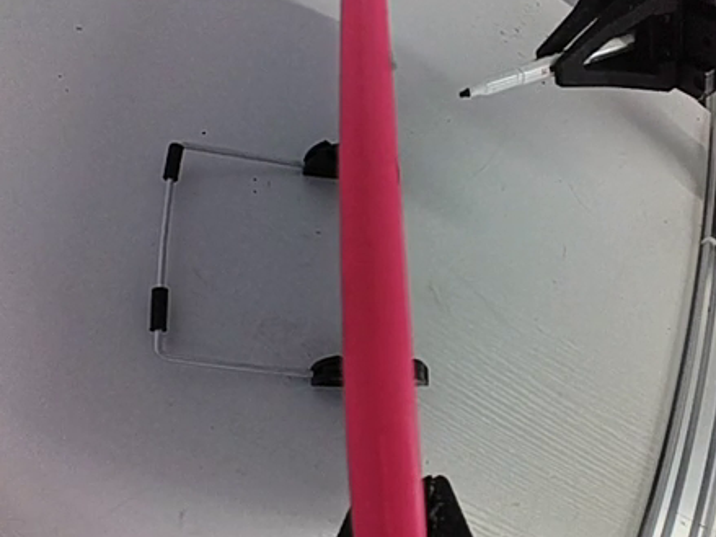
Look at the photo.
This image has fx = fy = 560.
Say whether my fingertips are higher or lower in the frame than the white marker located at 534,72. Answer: Lower.
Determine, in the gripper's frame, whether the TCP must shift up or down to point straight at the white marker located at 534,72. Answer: Up.
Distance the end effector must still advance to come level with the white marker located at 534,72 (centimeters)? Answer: Approximately 20 cm.
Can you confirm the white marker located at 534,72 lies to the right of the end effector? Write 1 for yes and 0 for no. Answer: 1
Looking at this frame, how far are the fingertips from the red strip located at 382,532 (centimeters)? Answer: Approximately 4 cm.
